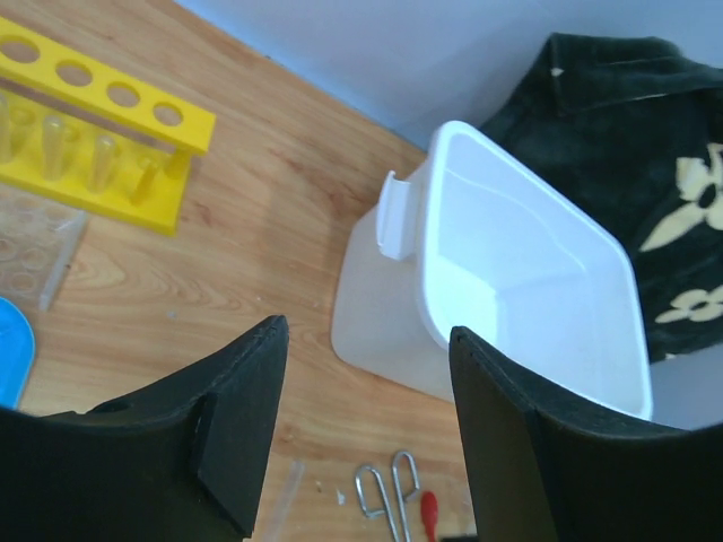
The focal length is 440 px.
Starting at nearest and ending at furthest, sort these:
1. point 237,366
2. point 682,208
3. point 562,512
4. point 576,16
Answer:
point 562,512 < point 237,366 < point 576,16 < point 682,208

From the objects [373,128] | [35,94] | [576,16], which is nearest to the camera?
[35,94]

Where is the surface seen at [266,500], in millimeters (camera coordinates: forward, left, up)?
(379, 89, -196)

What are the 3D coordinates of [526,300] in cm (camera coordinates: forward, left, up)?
(62.2, -22.4, -3.7)

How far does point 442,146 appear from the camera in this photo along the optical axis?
391 mm

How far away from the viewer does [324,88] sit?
59.7 centimetres

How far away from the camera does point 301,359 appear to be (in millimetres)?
443

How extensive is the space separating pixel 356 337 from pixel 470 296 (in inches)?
9.78

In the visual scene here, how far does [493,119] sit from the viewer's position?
1.797 ft

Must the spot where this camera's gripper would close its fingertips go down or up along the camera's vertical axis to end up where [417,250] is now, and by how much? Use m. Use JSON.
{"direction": "up", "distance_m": 0.038}

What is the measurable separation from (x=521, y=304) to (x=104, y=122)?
54.4 cm

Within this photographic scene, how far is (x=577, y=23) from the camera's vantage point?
48.6cm

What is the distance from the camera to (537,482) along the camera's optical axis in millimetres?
71

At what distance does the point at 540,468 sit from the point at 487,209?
46.4 cm

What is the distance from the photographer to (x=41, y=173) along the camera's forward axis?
1.130 feet

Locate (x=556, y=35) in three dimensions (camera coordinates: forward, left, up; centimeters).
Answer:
(45.7, -19.7, 25.1)

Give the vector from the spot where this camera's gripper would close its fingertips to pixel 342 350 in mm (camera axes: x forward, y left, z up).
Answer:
(305, 26, -59)

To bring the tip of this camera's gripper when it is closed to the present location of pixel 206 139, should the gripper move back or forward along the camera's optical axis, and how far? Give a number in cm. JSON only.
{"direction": "forward", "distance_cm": 20.2}

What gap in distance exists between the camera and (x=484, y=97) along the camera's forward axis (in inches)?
23.65

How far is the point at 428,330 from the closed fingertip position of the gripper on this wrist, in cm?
17.7

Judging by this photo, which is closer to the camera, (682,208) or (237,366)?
(237,366)

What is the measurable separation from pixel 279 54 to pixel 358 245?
0.28 meters

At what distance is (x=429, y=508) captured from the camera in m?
0.46

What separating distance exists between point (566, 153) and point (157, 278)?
45.0 cm

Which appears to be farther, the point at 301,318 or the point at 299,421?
the point at 301,318

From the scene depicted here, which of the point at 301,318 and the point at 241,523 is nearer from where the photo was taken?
the point at 241,523
